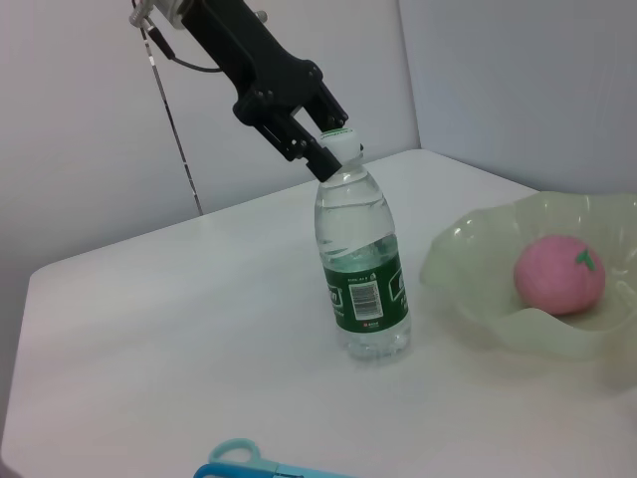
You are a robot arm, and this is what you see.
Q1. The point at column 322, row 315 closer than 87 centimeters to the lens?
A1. Yes.

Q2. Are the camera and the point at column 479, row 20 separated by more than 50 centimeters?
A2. Yes.

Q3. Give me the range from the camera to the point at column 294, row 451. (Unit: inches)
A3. Around 16.2 inches.

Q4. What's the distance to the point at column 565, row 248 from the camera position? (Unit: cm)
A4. The depth is 46.9 centimeters.

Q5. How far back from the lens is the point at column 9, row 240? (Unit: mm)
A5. It's roughly 810 millimeters from the lens.

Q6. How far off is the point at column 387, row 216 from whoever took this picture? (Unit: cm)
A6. The depth is 44.3 centimeters.

